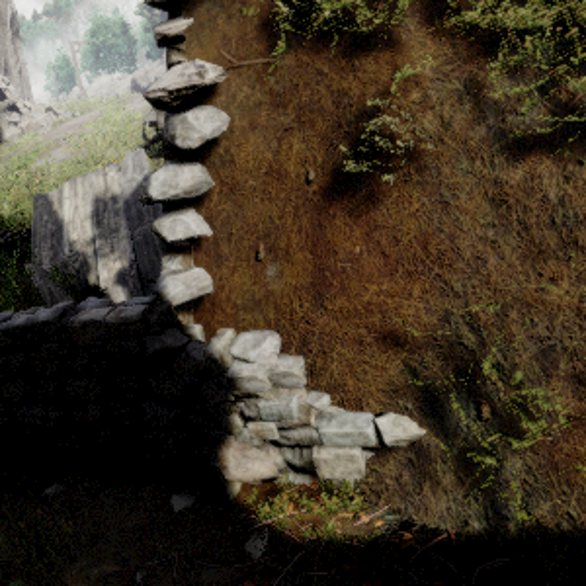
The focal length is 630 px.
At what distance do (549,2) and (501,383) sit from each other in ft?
5.21

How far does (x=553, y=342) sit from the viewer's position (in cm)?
274

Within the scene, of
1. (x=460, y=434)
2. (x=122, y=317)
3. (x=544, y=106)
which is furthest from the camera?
(x=122, y=317)

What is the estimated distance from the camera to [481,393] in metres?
2.85

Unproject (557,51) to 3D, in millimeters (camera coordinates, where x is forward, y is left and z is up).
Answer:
(2688, -1062, 1002)

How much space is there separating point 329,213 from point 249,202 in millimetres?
427

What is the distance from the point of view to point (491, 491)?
2.86 metres

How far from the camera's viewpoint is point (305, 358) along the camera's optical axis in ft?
10.7

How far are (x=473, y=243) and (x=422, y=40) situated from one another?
0.94 metres

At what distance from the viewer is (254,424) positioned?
317cm

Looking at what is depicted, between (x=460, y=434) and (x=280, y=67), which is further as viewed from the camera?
(x=280, y=67)

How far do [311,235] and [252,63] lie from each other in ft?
3.10

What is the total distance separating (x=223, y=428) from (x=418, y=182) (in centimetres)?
152

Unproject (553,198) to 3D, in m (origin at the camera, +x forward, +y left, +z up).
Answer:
(2.71, -1.01, 0.40)

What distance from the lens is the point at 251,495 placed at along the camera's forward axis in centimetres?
325

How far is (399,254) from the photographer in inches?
117

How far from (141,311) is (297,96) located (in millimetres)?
1333

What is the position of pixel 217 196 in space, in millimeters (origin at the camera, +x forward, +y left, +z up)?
(3311, 410, 524)

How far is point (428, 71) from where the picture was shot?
287 centimetres

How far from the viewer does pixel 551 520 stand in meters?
2.75

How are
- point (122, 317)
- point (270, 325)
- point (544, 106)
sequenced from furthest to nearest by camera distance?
point (270, 325) > point (122, 317) > point (544, 106)

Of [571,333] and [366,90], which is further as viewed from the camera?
[366,90]
